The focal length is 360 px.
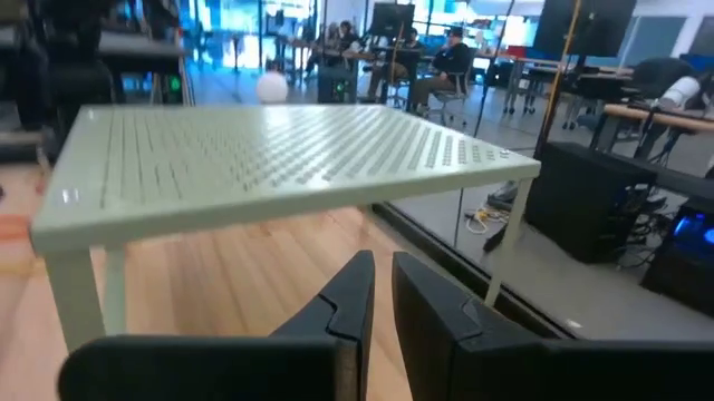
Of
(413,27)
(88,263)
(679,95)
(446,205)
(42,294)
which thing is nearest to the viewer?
(88,263)

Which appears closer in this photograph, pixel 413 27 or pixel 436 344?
pixel 436 344

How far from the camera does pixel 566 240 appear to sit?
87.30 inches

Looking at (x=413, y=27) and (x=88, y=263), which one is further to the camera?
(x=413, y=27)

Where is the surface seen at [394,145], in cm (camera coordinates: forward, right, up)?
(29.4, 3.3, 4.7)

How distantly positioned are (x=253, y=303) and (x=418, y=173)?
197 mm

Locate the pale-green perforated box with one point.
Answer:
[268, 162]

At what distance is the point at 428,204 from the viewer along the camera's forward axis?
2711 millimetres

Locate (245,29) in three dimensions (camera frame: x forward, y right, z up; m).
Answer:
(4.047, -1.209, 1.965)

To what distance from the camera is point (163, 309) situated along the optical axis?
313mm

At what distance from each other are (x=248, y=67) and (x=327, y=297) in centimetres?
458.9

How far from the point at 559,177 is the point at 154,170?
8.094 feet

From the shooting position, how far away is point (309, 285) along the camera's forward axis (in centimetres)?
35.9

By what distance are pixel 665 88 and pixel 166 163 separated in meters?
3.009

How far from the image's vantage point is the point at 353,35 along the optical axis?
4532mm

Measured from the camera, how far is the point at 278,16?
4169mm

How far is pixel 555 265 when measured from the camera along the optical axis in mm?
2075

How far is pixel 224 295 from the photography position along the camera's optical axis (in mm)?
334
